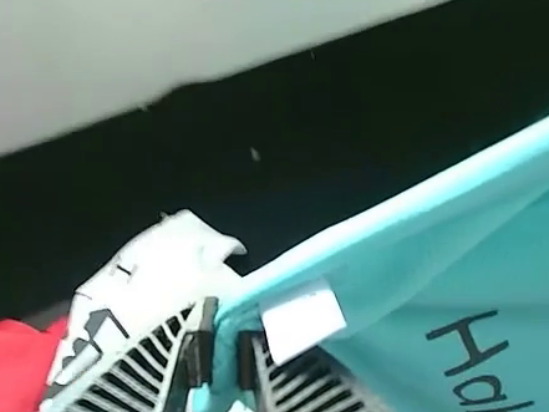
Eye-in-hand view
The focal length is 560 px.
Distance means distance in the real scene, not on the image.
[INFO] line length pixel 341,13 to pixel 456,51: 12.3 cm.
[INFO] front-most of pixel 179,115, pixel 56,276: Pixel 56,276.
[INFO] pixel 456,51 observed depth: 58.4 cm.
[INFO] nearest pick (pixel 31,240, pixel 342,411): Pixel 342,411.
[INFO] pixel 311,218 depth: 48.6 cm.
